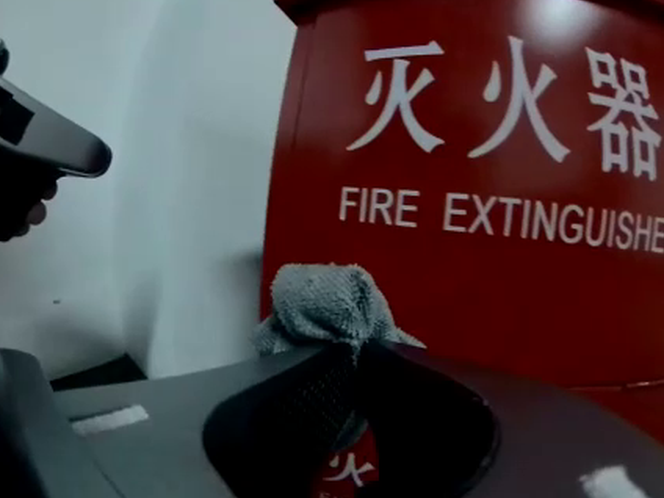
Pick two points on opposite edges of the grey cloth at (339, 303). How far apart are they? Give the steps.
Real span ~ 3.5 cm
Opposite edges: (338, 343), (340, 264)
Span in pixels = sqrt((340 - 338)**2 + (343 - 264)**2) = 79 px
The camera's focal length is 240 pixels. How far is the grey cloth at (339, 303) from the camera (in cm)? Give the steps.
Distance = focal length * real span / span in pixels = 240 * 3.5 / 79 = 10.6 cm
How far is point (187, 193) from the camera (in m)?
0.24
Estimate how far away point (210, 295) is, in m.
0.28
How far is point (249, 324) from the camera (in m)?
0.35
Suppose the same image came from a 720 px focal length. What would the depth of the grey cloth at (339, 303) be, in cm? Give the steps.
Distance = focal length * real span / span in pixels = 720 * 3.5 / 79 = 31.9 cm
